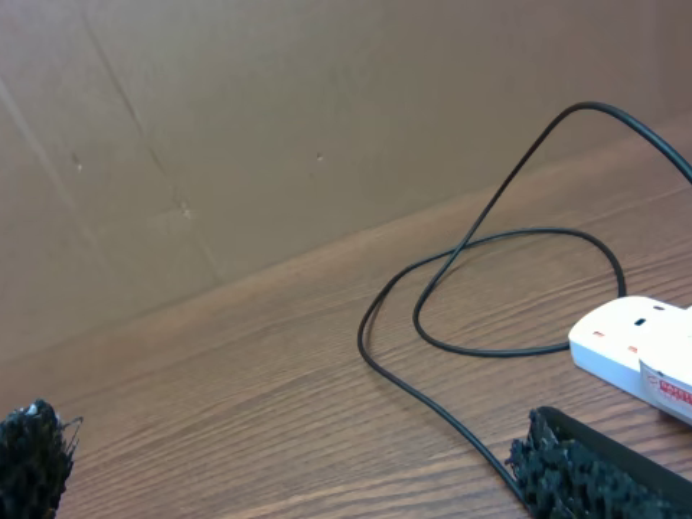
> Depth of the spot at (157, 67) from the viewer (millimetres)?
The depth is 537 mm.
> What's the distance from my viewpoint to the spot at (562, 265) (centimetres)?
Approximately 42.4 cm.
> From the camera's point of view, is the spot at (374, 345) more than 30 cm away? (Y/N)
Y
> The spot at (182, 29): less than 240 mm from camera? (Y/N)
N
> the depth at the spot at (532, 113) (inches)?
It's about 23.6 in away.
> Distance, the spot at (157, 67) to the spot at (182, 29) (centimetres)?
I'd say 5.2 cm.
